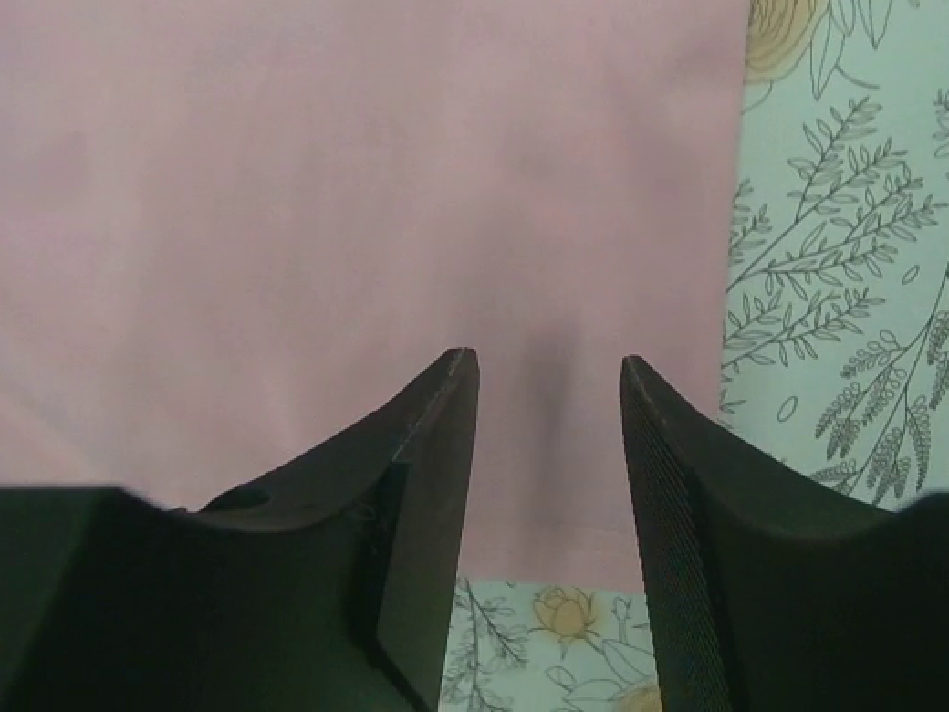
> What depth does the camera see the pink cloth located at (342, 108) at?
In camera coordinates, the pink cloth has a depth of 167 mm.
> What direction, left or right, puts the gripper in line with the pink cloth?
With the gripper as reference, the pink cloth sits to the left.
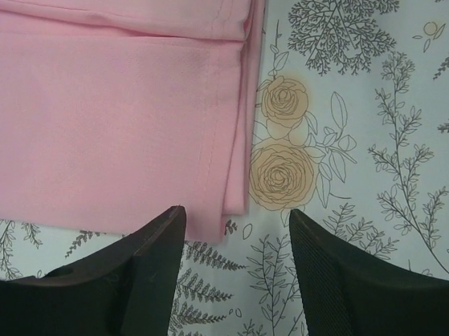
> What depth does the camera see the pink cloth located at (121, 81) at?
In camera coordinates, the pink cloth located at (121, 81) has a depth of 177 mm.
> What direction, left or right, puts the gripper in line with the floral cloth located at (375, 103)?
With the gripper as reference, the floral cloth located at (375, 103) sits to the right.
